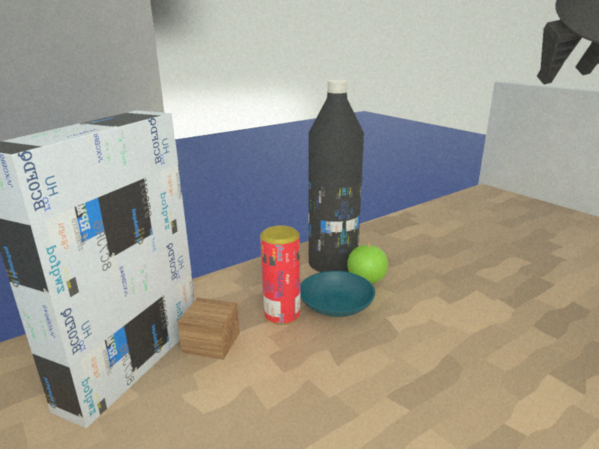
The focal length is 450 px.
### What depth would a depth sensor at the camera report for point (x=154, y=346), in centimeters? Leave out the unit.
56.1

### Where along the depth axis is the can @ (x=281, y=274), counting from the camera, in centimeters? Leave out the unit.
60.2

### Is the block @ (x=209, y=328) farther from the camera than the box @ (x=96, y=254), or is it the other way around?
block

### closer to camera: point (x=311, y=260) or point (x=523, y=217)?
point (x=311, y=260)

### The bottle @ (x=335, y=181) nearer to the lens than point (x=6, y=309)?
Yes

### How far apart, point to point, are point (x=281, y=364) and point (x=154, y=346), in centimeters? Leave out the unit.
16.0

### Where along the depth axis is point (x=126, y=346), counting from the camera, in centimeters? Leave out the unit.
51.3

### Please tell me the depth of point (x=281, y=364) as seen from the camera. Answer in centimeters. Leave out the unit.
56.5

